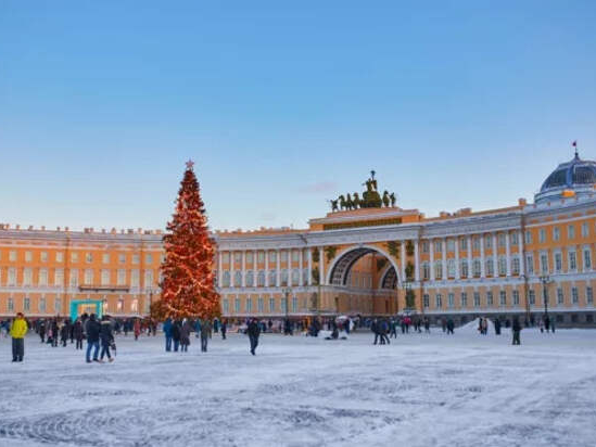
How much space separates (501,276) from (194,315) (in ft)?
126

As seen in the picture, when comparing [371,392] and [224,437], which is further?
[371,392]

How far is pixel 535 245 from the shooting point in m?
69.2

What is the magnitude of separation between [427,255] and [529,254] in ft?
40.0

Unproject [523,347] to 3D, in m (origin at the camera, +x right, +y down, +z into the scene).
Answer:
(9.82, 5.41, 29.24)

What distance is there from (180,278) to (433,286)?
127 feet

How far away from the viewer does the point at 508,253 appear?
71207 millimetres

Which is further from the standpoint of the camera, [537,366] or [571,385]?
[537,366]

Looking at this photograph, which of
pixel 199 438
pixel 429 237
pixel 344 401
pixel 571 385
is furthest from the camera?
pixel 429 237

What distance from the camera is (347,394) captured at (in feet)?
43.0

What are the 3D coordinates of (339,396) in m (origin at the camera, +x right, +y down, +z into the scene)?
(0.78, 3.28, 12.77)

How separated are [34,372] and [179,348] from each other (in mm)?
15490

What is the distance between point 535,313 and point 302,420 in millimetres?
62987

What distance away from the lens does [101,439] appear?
866 cm

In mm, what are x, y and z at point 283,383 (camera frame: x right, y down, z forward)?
(-315, 3584, 15098)

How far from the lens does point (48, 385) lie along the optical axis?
14.8m

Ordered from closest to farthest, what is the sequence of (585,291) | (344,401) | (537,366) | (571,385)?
(344,401) < (571,385) < (537,366) < (585,291)

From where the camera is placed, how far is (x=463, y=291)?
243 feet

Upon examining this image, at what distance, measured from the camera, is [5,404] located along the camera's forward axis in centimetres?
1172

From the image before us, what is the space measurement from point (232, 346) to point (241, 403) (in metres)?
22.8

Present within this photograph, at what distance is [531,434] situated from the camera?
8890 mm

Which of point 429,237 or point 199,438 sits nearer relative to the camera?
point 199,438

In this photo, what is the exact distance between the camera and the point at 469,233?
74181 millimetres
